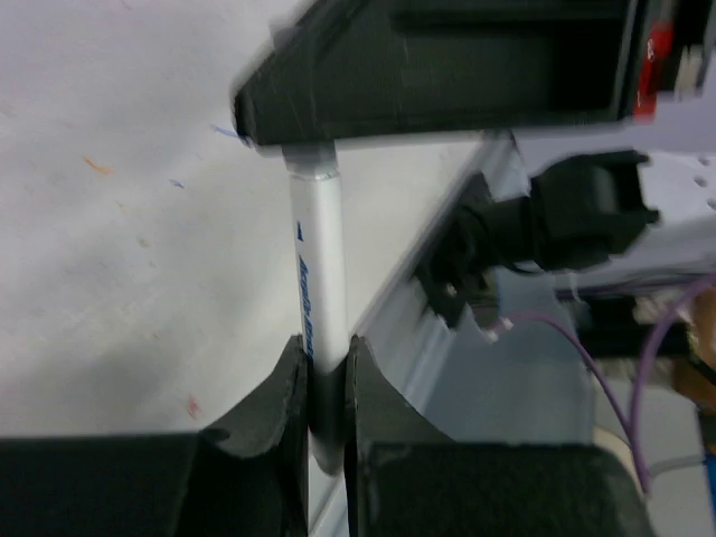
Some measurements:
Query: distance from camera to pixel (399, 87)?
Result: 9.3 cm
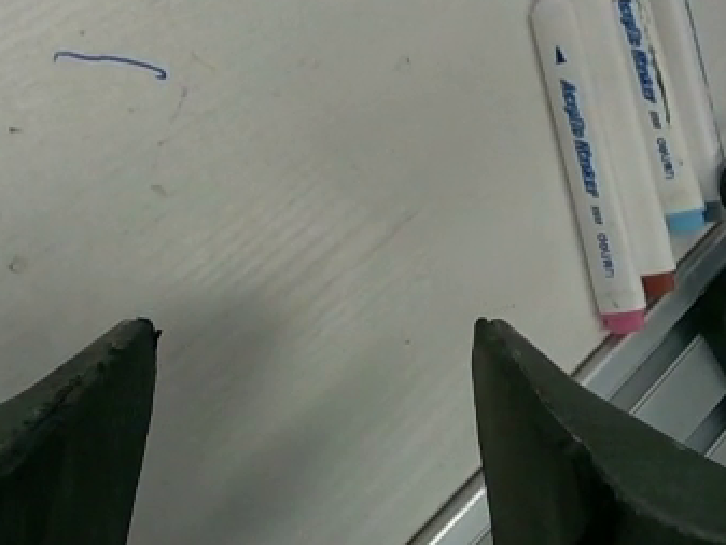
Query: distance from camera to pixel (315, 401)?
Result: 20.3 cm
